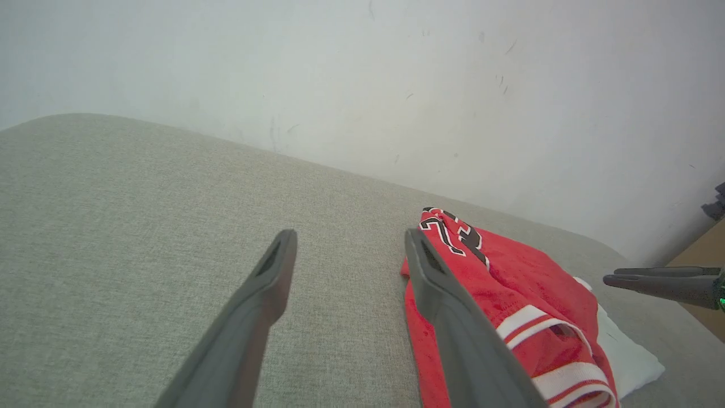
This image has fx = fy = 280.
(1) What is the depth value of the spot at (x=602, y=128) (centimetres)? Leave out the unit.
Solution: 61.4
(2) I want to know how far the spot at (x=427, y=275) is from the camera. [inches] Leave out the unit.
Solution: 3.2
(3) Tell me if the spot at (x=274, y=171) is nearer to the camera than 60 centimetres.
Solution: yes
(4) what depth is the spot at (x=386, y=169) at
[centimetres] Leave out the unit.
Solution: 62.5
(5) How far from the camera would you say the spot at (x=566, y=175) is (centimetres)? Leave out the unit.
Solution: 67.4
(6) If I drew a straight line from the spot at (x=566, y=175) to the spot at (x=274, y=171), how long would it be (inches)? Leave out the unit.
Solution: 27.1
